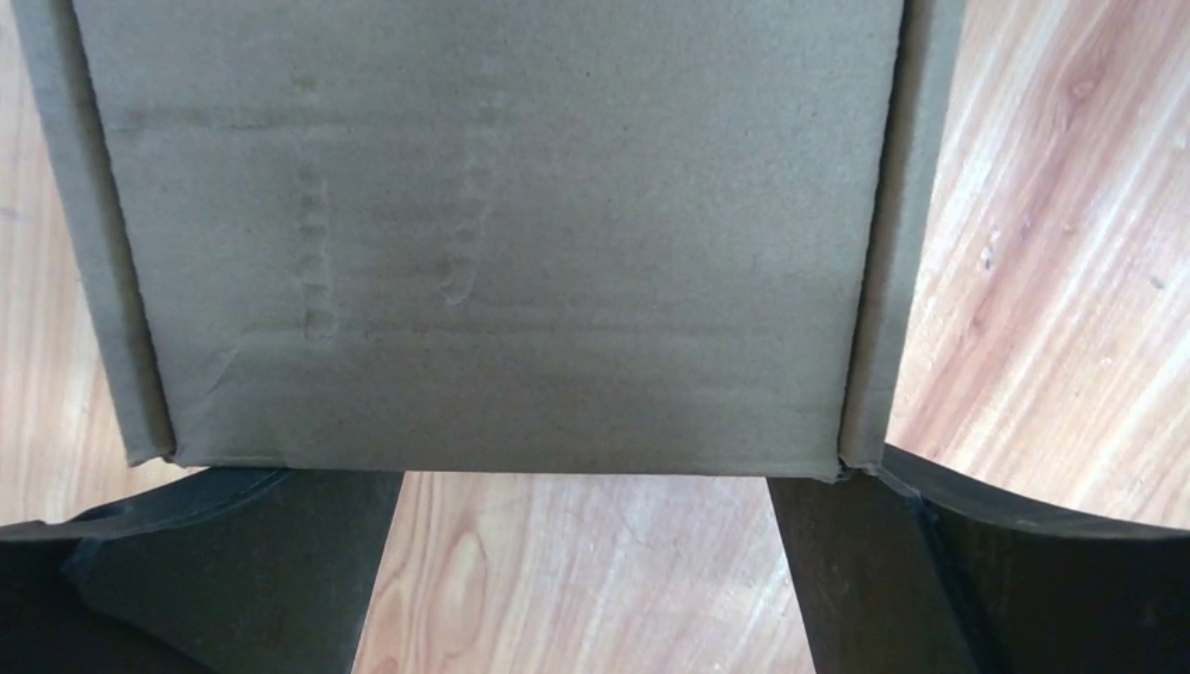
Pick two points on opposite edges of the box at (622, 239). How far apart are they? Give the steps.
True size ≈ 10.7 cm
Endpoints: (72, 239), (921, 239)
Size in the image = 921 − 72 = 849 px
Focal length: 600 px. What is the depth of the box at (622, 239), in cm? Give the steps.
Depth = focal length × true size ÷ size in the image = 600 × 10.7 ÷ 849 = 7.6 cm
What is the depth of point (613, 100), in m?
0.070
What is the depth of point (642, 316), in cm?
7.9
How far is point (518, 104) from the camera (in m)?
0.070
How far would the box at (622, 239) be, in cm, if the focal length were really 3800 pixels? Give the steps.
Depth = focal length × true size ÷ size in the image = 3800 × 10.7 ÷ 849 = 47.9 cm
